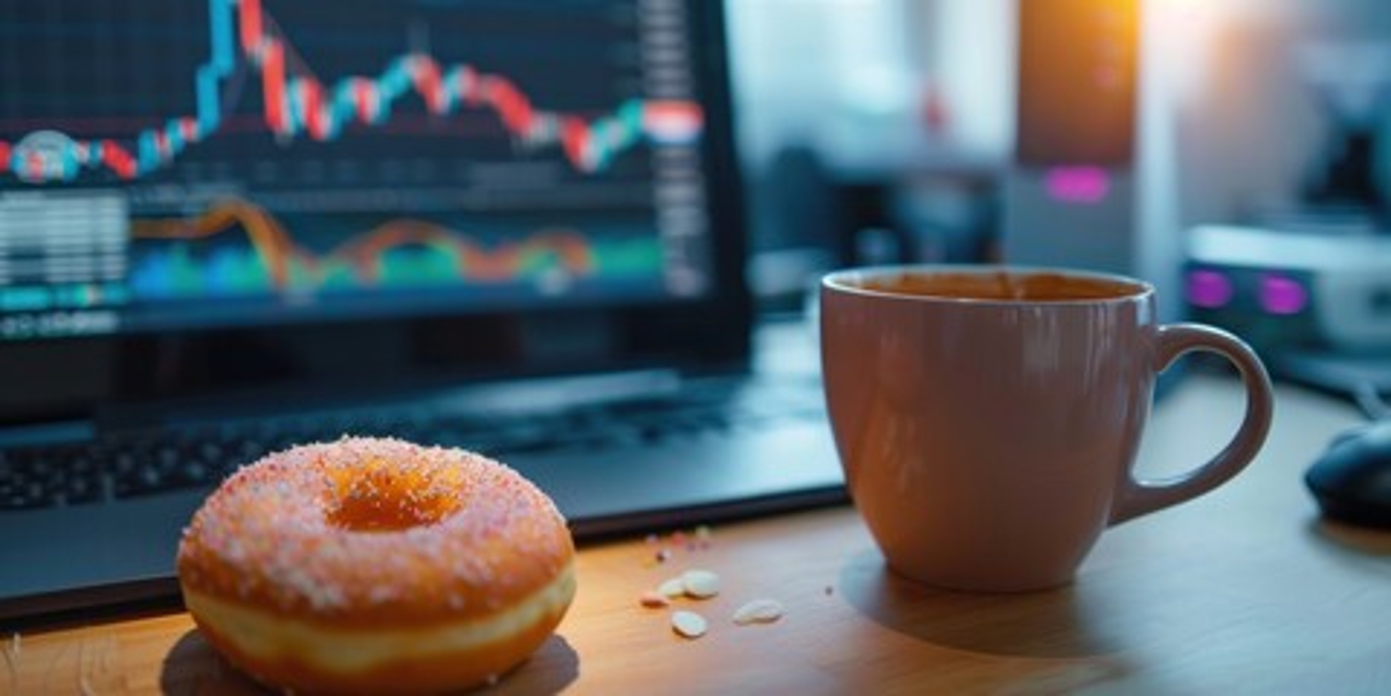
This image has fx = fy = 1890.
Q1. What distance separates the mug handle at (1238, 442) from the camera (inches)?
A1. 20.1 inches

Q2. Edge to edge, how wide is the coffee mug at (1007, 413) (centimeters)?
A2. 8.3 centimeters

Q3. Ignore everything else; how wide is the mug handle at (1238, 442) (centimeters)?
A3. 3.5 centimeters

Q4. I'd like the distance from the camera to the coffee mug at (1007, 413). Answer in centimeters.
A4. 48.5 centimeters

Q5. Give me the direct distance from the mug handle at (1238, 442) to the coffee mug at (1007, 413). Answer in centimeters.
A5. 7.1 centimeters

